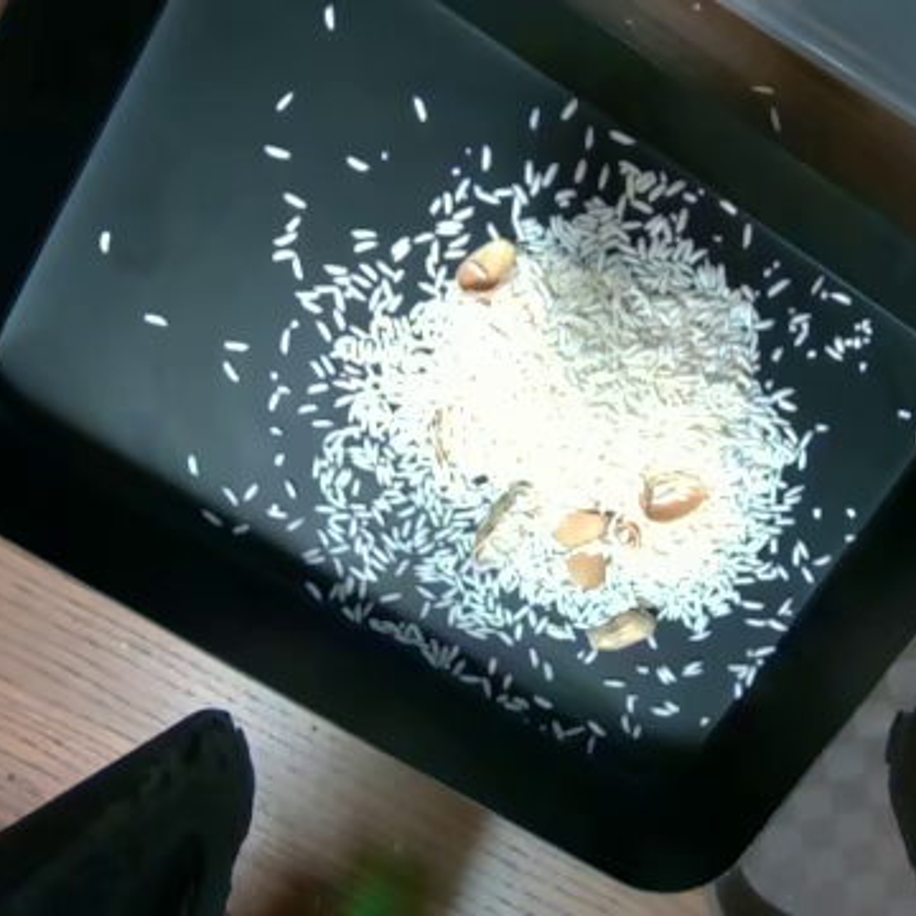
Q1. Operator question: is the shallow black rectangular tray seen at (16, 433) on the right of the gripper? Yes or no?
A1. No

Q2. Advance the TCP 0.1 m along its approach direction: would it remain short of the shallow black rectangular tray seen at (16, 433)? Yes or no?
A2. Yes

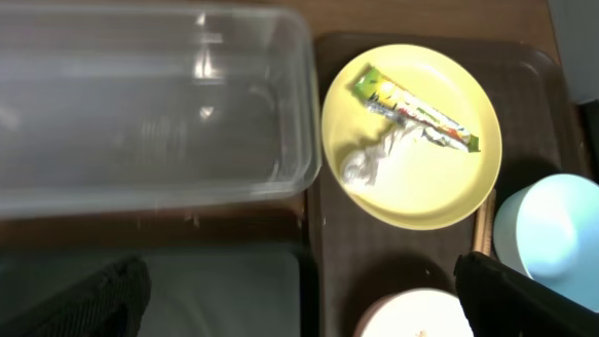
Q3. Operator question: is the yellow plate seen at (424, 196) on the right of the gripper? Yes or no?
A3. Yes

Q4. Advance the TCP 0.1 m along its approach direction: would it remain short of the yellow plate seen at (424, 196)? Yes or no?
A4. Yes

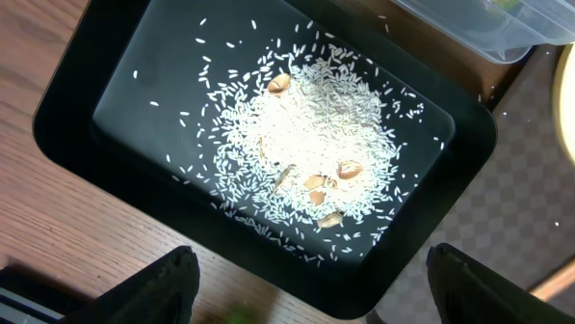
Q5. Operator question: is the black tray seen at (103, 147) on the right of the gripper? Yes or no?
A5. No

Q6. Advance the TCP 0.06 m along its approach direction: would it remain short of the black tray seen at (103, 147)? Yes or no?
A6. Yes

